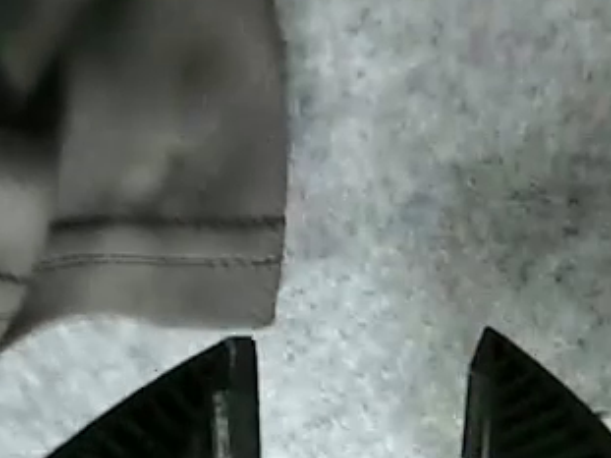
How far into the scene is pixel <443, 427>, counting from the camera? Measure in inches.
Approximately 7.3 inches

Between pixel <65, 173> and pixel <59, 352>, how far is it? Measure in inches.
Approximately 1.5 inches

What's the length of the vector from pixel <20, 217> to pixel <246, 57>? Measure in inches.
Approximately 1.8 inches

What is the depth value of pixel <272, 215>? Measure in inches.
Approximately 6.3 inches

